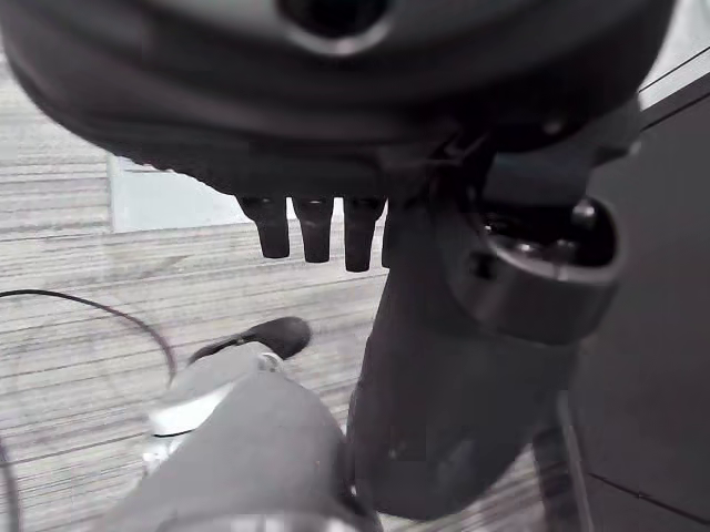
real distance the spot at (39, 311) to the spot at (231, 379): 43.2 cm
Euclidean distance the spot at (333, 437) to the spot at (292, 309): 50.4 cm
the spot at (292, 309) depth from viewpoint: 64.1 cm
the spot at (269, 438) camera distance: 13.7 cm
